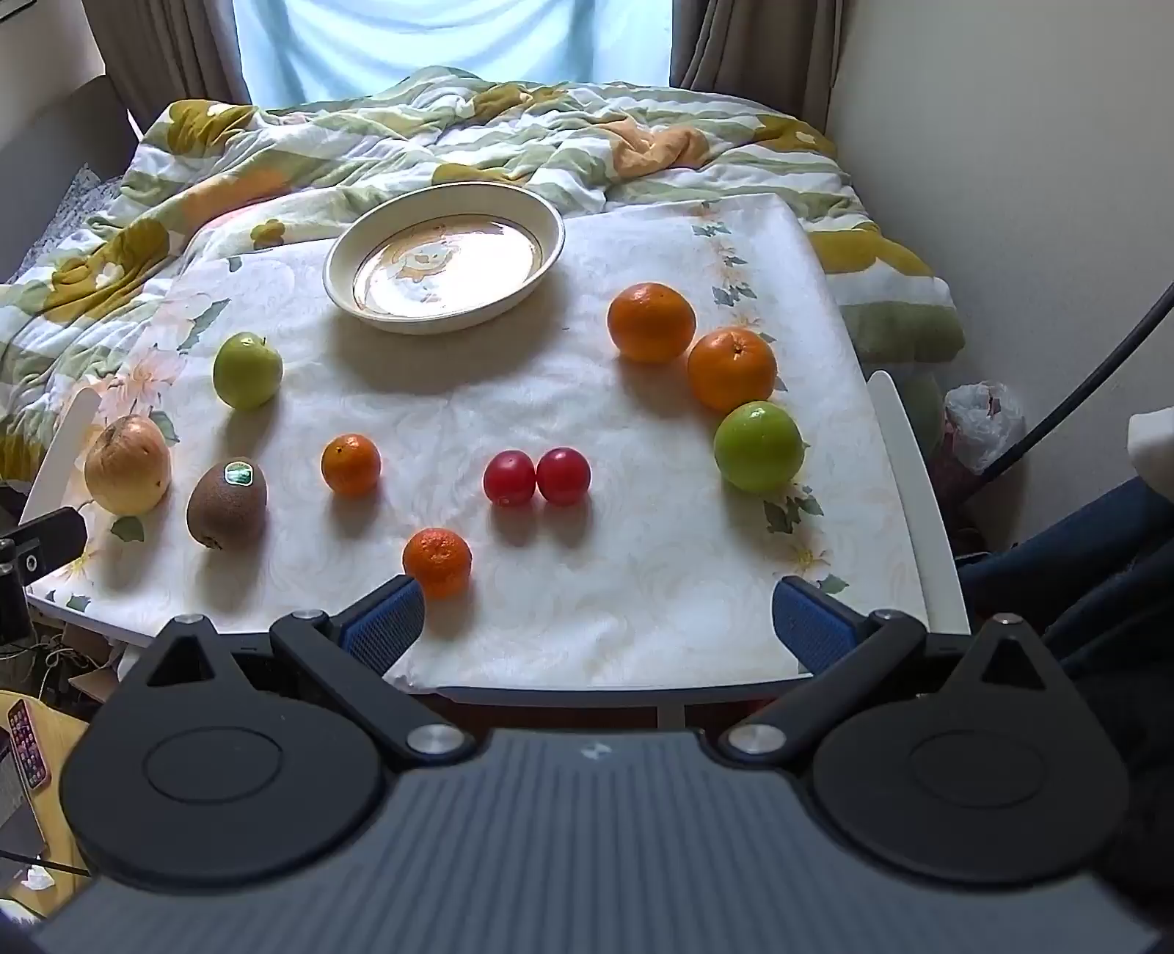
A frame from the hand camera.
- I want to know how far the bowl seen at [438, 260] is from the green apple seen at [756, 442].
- ~30.1 centimeters
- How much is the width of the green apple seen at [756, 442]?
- 4.9 centimeters or so.
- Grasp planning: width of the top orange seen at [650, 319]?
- Around 5.7 centimeters, I'd say.
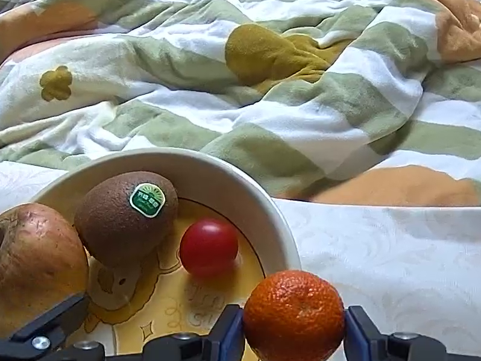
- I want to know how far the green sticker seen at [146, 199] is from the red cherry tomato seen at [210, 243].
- ~4.3 centimeters
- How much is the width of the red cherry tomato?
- 3.1 centimeters or so.
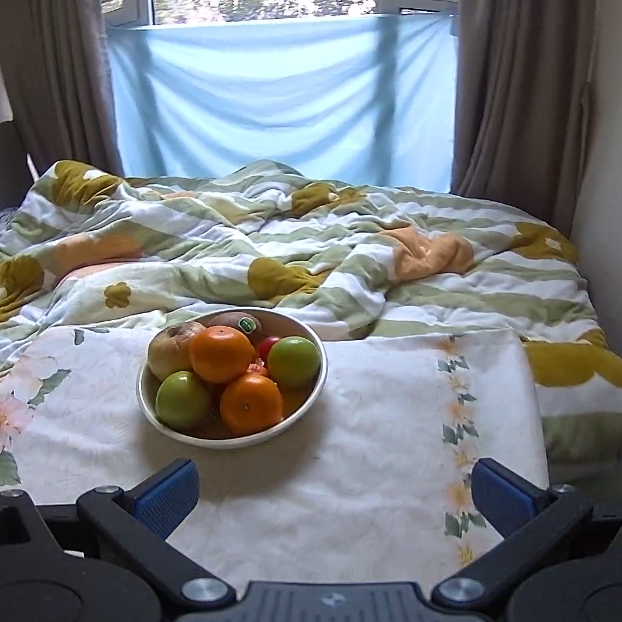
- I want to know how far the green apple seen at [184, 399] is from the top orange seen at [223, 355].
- ~5.4 centimeters
